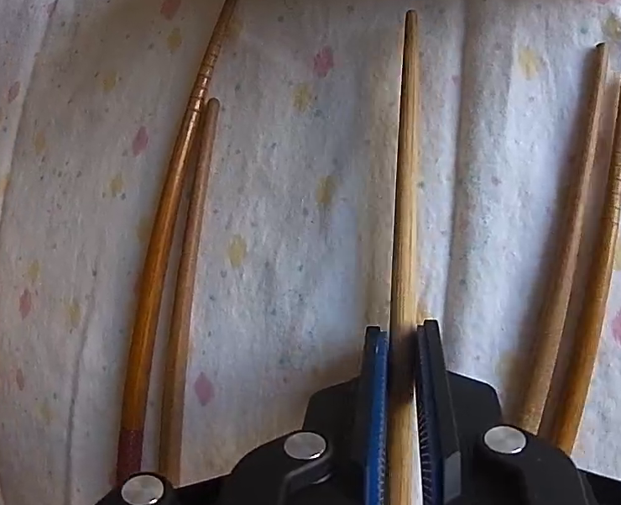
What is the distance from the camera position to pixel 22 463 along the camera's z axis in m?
0.18

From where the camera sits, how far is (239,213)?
6.08 inches

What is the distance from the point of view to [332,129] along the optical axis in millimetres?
147

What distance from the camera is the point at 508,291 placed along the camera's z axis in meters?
0.13

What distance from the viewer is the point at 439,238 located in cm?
13.5

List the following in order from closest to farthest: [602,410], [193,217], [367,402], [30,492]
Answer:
[367,402]
[602,410]
[193,217]
[30,492]

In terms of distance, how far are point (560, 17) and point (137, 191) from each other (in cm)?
14.5

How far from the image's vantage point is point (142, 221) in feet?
0.55

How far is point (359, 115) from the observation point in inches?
5.66

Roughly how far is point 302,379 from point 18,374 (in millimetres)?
124

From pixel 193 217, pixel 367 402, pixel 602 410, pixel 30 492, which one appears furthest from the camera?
pixel 30 492

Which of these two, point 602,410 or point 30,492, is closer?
point 602,410

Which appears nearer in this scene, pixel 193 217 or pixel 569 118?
pixel 569 118

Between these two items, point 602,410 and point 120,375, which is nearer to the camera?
point 602,410

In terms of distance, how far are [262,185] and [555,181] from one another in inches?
3.29

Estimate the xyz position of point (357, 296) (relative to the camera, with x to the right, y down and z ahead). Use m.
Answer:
(0.013, 0.012, 0.141)

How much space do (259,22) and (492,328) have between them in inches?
4.69

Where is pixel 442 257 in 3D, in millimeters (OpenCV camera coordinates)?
(35, 1, 134)

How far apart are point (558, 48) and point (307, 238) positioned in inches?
3.56

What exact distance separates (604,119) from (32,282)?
20.5cm

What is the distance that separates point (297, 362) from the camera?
0.475 ft

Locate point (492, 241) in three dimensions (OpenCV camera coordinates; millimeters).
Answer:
(47, -3, 129)

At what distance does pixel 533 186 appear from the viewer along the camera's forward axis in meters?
0.13
